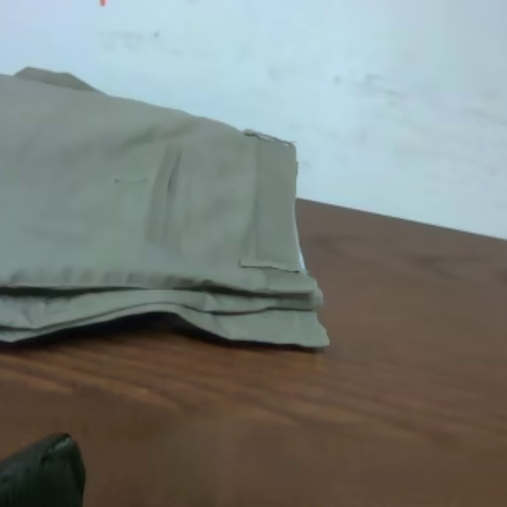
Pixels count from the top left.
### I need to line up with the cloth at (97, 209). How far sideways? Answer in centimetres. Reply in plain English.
Seen from the wrist camera, the cloth at (97, 209) is offset from the fingertips by 15 cm left.

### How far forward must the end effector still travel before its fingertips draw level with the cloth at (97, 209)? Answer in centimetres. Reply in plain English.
The axial distance from the jaws to the cloth at (97, 209) is 25 cm.

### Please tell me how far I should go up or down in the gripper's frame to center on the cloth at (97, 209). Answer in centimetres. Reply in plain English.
For the arm to point straight at the cloth at (97, 209), its up/down shift in gripper coordinates is 4 cm down.

